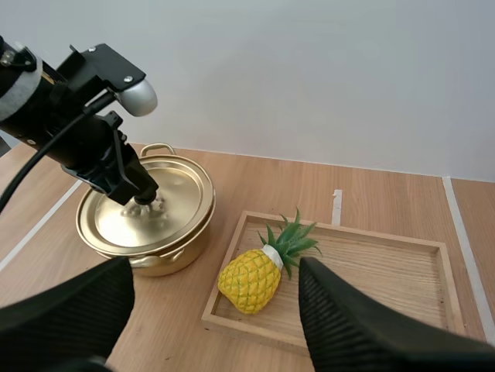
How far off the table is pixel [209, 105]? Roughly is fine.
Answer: approximately 10 cm
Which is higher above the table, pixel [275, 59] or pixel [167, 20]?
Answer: pixel [167, 20]
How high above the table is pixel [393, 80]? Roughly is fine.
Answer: approximately 16 cm
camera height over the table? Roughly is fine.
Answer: approximately 35 cm
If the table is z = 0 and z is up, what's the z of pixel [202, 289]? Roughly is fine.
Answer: approximately 0 cm
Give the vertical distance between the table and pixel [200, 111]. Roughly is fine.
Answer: approximately 9 cm
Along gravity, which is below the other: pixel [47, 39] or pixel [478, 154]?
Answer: pixel [478, 154]
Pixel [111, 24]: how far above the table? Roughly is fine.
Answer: approximately 23 cm
